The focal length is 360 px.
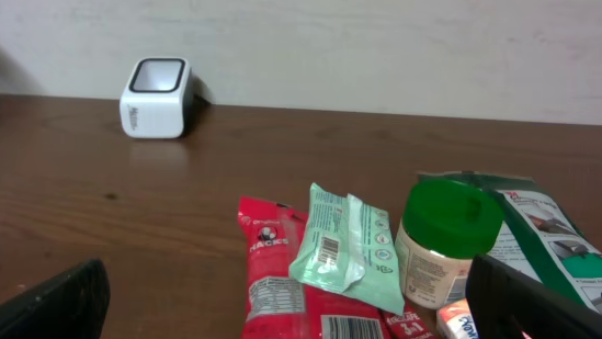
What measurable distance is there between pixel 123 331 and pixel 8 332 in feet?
0.76

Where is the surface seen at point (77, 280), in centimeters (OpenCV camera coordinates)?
(-5.2, 2.6, 8.0)

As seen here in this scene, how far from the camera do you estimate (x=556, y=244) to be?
0.32 m

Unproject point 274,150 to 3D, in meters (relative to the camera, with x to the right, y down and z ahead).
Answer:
(-0.036, -0.026, 0.486)

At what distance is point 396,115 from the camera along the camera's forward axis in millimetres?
597

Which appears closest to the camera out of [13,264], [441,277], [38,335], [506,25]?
[38,335]

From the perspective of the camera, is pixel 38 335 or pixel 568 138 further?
pixel 568 138

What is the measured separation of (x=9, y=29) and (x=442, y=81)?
72.3 centimetres

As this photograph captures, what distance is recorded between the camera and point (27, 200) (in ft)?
1.24

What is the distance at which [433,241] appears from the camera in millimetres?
252

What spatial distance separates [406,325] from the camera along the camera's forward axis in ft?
0.84

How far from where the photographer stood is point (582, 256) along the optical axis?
1.021ft

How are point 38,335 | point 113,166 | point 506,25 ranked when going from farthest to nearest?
point 506,25 > point 113,166 > point 38,335

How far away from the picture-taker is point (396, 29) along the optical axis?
53.0 centimetres

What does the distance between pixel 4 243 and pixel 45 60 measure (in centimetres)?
40.8

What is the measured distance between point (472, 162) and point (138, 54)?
1.764 feet

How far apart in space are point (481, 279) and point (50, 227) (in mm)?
391

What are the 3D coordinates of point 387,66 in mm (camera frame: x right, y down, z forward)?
(136, -162, 562)

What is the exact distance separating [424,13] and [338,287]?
434 millimetres

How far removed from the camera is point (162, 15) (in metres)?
0.54

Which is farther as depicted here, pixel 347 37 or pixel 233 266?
pixel 347 37

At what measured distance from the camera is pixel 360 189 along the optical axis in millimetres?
418

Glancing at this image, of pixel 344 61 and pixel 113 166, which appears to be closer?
pixel 113 166
